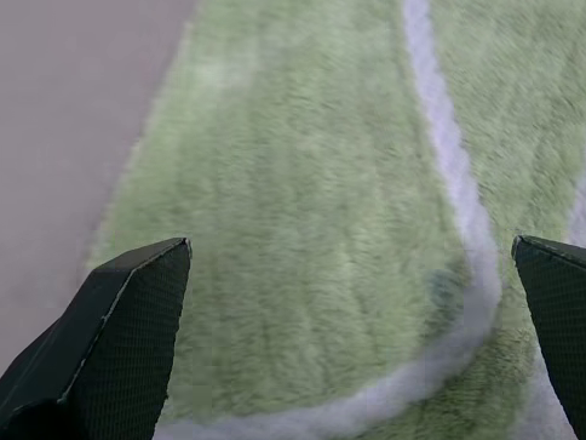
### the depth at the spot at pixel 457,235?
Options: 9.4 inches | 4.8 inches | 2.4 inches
4.8 inches

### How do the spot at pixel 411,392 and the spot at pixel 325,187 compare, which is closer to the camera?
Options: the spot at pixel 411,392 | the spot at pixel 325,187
the spot at pixel 411,392

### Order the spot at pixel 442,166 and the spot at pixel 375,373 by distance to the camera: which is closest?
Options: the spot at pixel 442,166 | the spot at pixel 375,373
the spot at pixel 375,373

